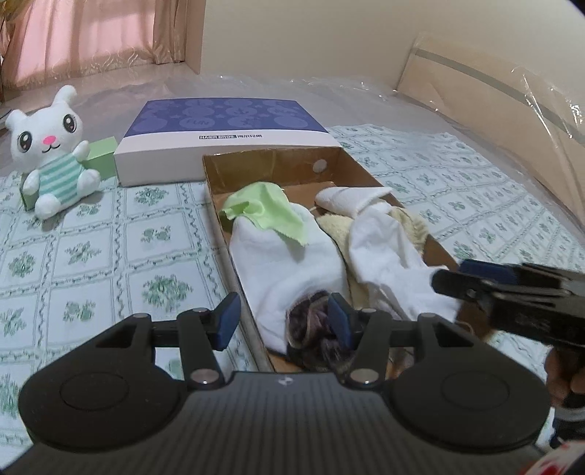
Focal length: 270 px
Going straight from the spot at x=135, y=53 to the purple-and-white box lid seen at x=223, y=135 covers 164.2 centimeters.
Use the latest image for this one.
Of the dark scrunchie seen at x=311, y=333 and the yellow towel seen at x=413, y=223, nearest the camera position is the dark scrunchie.
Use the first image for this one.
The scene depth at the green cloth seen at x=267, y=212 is 30.8 centimeters.
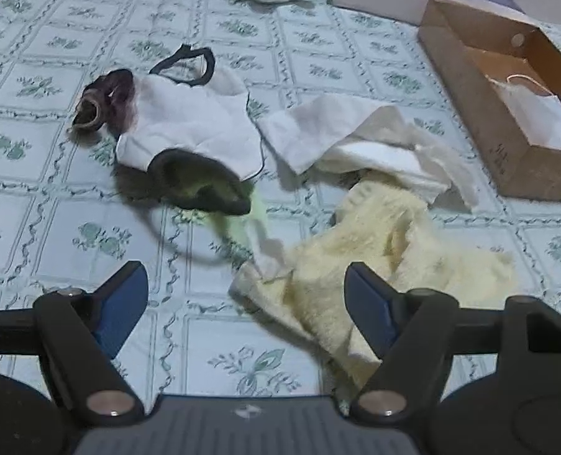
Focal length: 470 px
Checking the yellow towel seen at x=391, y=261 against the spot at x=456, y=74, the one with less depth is the yellow towel seen at x=391, y=261.
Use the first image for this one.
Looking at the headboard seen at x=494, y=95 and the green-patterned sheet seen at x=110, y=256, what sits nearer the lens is the green-patterned sheet.
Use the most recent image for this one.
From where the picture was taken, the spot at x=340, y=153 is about 35.8 centimeters away.
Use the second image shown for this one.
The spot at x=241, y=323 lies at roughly 28.5 centimeters from the camera.
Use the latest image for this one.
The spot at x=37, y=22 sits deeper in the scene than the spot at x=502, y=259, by 9.7 centimeters.
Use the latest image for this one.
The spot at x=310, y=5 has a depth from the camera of 63.9 centimeters.
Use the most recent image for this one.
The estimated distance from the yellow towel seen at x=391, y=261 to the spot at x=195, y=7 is 44.2 centimeters.
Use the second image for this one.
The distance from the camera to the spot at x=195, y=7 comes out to 55.9 centimeters.
